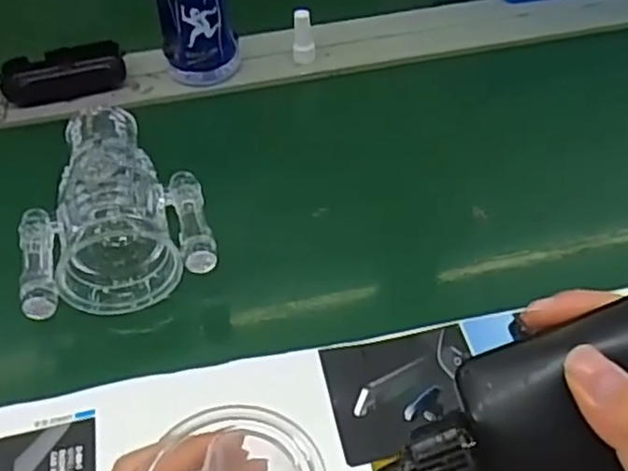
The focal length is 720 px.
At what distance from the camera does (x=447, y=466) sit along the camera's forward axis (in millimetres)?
232

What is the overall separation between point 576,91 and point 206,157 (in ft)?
1.167

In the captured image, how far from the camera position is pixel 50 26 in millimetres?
1336

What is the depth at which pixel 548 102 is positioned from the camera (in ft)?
2.243

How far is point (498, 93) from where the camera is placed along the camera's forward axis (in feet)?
2.280

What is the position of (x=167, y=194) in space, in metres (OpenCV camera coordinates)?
(-0.105, -0.029, 0.512)

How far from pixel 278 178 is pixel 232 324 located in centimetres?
21.0

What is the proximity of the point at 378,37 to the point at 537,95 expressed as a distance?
162 mm

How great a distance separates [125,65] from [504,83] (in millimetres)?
361

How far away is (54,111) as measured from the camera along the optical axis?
0.649 m

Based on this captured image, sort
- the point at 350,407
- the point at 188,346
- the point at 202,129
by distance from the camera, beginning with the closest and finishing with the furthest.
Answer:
the point at 350,407 < the point at 188,346 < the point at 202,129

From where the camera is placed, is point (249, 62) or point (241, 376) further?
point (249, 62)

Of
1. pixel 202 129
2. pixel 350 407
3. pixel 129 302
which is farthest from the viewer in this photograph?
pixel 202 129

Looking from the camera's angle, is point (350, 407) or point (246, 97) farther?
point (246, 97)

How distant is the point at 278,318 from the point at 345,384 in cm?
12.4

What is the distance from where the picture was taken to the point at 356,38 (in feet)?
2.233

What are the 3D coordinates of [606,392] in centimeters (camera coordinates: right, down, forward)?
(8.5, 4.6, 20.9)

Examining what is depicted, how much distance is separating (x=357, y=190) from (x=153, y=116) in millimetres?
212

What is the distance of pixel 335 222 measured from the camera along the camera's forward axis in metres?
0.720

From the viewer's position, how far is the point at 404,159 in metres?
0.710

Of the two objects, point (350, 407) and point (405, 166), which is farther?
point (405, 166)

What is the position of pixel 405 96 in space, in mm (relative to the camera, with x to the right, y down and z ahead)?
(89, -135, 698)

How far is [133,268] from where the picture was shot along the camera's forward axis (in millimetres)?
485
